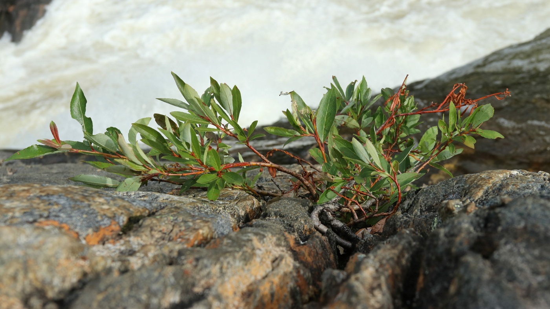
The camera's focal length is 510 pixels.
Estimate how far from the lens the shrub growing from rock at 338,161 is. I need it in cm. Answer: 51.6
Estimate how far from the lens the green leaf at 34,152 is. I need it in cm. Answer: 49.4
Estimate how far from the lens the point at 515,232 is. I need it in cm. Answer: 36.7
Estimate how far from the lens the point at 378,259 is. I need it in cm. Answer: 39.8
Estimate how far from the lens the point at 167,225 is. I need it in cm. Answer: 43.6
Estimate how far from the lens the point at 78,261 is. I need it in cm. Answer: 37.2
How far is the green leaf at 34,152 away from the shrub growing from rock at 338,161? I need it in cm. Answer: 30.0
Estimate, in the real 3D scene, the distance from the point at 515,232 to the point at 78,261. I need it in cm. Answer: 31.9
